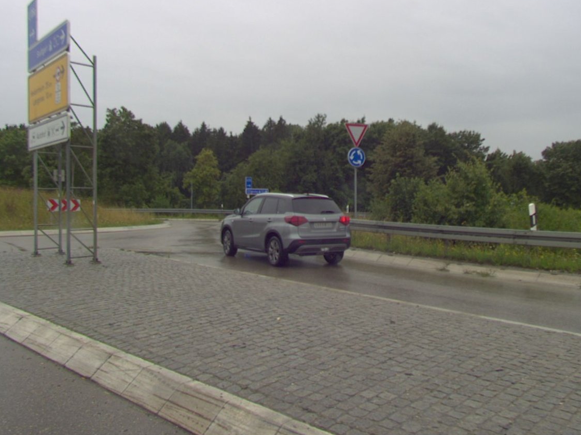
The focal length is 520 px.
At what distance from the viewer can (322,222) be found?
1104cm

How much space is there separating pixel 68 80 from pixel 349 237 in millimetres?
6368

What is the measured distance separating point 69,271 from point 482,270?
7825 mm

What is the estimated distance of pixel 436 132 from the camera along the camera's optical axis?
6653 centimetres

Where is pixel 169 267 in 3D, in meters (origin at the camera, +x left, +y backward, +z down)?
(2.08, -9.05, 0.84)

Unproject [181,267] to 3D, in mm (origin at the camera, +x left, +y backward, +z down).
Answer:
(1875, -9082, 836)

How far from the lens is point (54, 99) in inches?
381

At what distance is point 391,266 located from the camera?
530 inches

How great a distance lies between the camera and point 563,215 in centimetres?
1362

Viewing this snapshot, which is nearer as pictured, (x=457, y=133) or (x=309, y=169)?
(x=309, y=169)

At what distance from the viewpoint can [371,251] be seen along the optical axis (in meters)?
13.3

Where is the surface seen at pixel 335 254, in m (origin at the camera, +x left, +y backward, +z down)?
(-1.03, -11.75, 0.82)

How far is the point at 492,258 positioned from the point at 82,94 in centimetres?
900

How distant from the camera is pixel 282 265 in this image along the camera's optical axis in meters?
11.0

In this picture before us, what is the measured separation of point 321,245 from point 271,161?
5014 cm

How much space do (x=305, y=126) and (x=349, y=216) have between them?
5292 centimetres

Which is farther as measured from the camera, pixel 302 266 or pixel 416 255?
pixel 416 255

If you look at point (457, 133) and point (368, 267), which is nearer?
point (368, 267)

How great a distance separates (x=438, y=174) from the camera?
29748 millimetres

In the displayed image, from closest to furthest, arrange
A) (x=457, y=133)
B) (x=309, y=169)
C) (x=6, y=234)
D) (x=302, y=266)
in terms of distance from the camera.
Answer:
1. (x=302, y=266)
2. (x=6, y=234)
3. (x=309, y=169)
4. (x=457, y=133)

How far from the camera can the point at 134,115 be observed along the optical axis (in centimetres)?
5913

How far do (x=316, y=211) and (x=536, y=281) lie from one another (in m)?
4.50

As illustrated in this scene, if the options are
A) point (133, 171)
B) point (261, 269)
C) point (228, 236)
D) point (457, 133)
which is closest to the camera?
point (261, 269)
